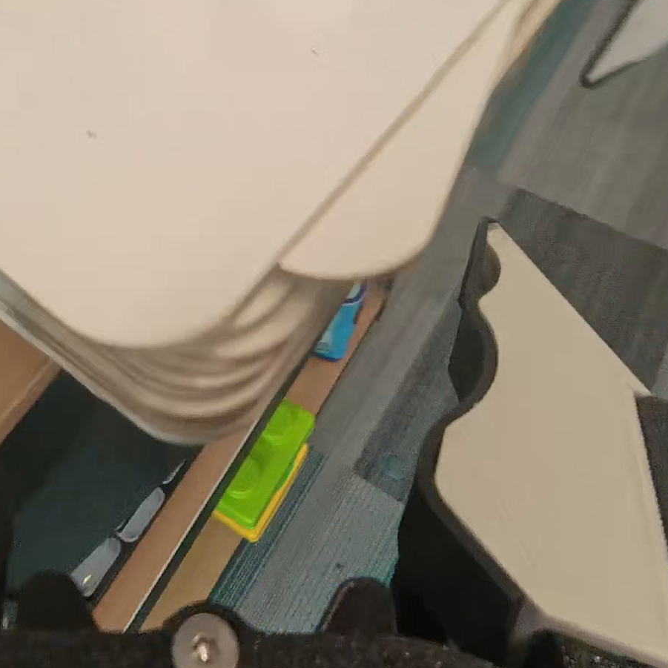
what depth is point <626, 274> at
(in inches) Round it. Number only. 65
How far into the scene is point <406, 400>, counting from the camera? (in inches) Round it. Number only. 57
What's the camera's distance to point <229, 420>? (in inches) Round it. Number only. 5
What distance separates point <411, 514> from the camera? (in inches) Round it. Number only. 3
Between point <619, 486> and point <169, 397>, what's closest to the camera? point <619, 486>
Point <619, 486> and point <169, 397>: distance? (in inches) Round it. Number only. 3
